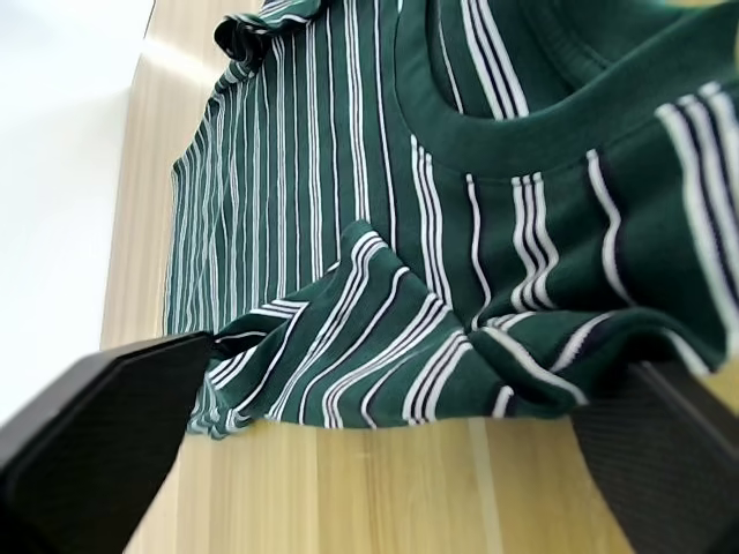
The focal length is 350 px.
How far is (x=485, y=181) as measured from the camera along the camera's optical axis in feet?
0.365

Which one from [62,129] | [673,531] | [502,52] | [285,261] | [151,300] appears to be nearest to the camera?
[673,531]

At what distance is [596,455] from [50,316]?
2.487 feet

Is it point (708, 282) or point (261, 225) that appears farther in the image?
point (261, 225)

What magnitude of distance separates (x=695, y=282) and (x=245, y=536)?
0.255 m

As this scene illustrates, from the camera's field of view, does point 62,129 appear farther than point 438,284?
Yes

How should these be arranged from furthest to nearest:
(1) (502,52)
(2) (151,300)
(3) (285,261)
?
(2) (151,300) > (3) (285,261) > (1) (502,52)

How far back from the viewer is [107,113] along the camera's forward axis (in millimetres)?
676

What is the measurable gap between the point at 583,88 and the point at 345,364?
0.118m

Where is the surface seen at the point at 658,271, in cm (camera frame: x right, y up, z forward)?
(6.0, 0.5, 7.3)

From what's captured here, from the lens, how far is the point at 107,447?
0.056m

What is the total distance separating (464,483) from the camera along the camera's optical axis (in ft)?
0.403

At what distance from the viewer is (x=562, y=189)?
91mm

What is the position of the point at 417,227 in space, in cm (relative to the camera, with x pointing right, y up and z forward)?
(1.7, 2.6, 13.3)

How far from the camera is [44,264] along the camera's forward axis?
0.575 meters

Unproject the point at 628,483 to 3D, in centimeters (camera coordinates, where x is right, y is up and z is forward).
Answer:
(4.4, -3.2, 6.1)

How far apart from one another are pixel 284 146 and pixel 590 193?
19.7 cm

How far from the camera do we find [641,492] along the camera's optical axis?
0.189 feet

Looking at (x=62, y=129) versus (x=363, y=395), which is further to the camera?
(x=62, y=129)

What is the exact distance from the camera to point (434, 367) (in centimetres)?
9.9

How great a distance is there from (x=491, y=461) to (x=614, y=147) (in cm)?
9.8

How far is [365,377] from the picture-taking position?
13.0 cm

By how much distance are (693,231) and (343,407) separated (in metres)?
0.113
